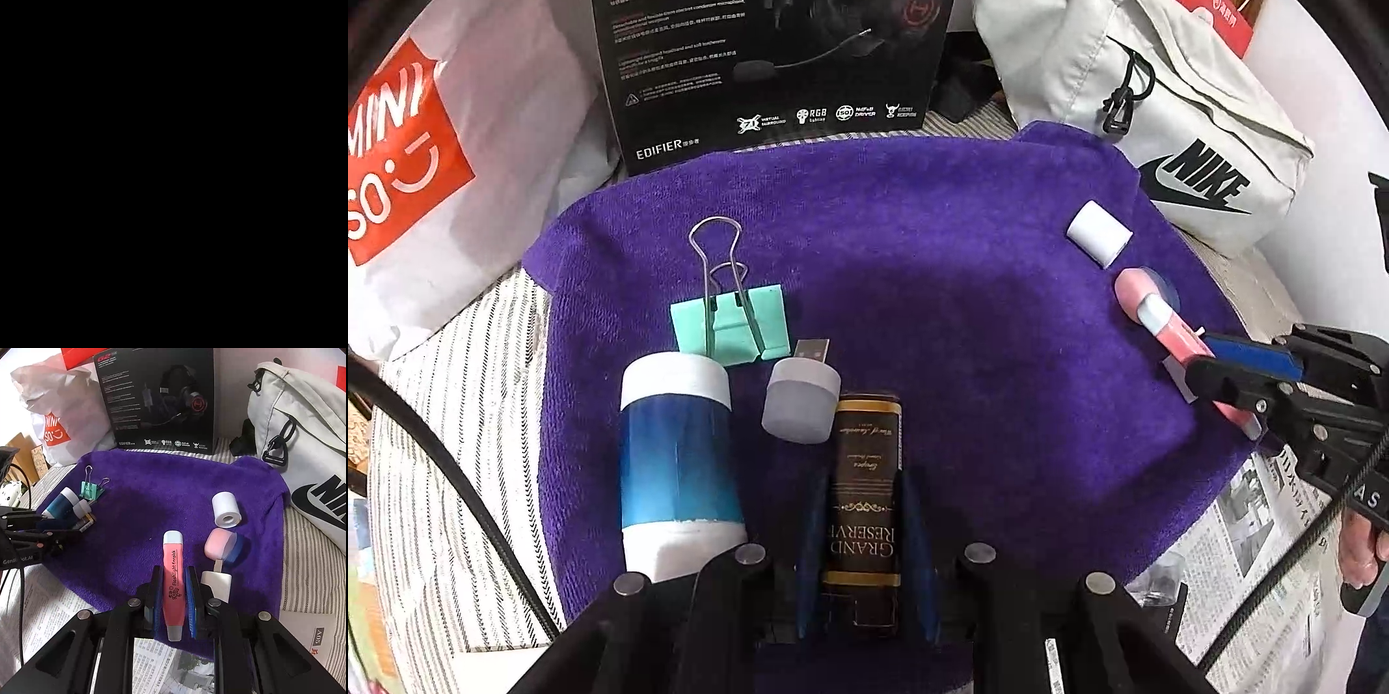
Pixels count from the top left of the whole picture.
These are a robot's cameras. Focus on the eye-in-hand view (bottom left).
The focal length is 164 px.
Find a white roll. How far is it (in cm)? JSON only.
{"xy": [226, 509], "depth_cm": 16.3}
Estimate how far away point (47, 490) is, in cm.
28.7
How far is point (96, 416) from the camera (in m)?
0.246
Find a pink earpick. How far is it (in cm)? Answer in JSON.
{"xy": [174, 582], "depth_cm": 11.2}
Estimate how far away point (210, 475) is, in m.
0.207
